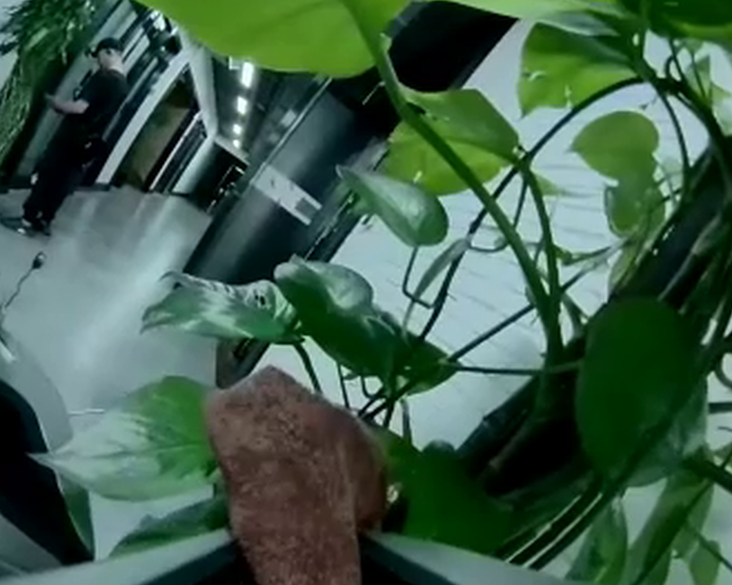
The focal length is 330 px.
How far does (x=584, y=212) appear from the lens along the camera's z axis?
740mm

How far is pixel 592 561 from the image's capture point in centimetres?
11.3

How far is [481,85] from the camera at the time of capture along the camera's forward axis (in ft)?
5.166

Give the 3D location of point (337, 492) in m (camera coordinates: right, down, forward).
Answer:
(-0.006, 0.051, 0.076)

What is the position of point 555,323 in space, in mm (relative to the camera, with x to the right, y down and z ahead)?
(137, 19, 233)

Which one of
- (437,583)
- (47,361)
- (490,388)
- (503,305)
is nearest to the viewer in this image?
(437,583)

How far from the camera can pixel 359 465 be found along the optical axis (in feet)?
0.300

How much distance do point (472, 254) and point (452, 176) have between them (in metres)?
0.697

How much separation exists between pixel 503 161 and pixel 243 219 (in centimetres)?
316.2

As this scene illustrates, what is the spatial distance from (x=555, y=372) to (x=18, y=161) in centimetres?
368.5

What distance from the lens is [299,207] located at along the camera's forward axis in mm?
3298

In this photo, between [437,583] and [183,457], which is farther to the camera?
[183,457]

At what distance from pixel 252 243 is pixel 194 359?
4.606ft

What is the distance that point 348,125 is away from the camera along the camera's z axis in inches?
129.77

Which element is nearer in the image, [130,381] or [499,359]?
[499,359]

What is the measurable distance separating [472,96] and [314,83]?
3.584 meters

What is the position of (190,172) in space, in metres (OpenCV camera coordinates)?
(-2.423, -1.803, 4.354)

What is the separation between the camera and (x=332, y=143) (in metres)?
3.286

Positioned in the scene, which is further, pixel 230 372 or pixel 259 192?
pixel 259 192

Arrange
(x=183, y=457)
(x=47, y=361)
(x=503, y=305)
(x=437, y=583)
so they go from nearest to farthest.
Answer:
1. (x=437, y=583)
2. (x=183, y=457)
3. (x=503, y=305)
4. (x=47, y=361)

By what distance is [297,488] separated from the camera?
0.243 ft

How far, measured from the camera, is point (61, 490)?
8.4 centimetres

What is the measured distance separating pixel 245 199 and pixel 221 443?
10.815ft
